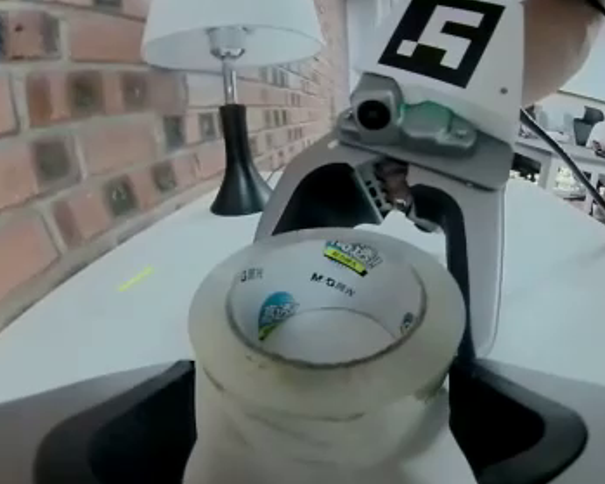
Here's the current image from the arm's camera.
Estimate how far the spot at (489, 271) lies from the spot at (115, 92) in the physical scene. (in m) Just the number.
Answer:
0.372
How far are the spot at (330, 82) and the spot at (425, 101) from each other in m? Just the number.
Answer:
1.617
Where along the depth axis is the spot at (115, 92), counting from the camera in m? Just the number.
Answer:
0.233
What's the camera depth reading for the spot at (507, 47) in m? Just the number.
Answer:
0.093
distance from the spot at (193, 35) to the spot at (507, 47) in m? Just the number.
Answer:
0.276
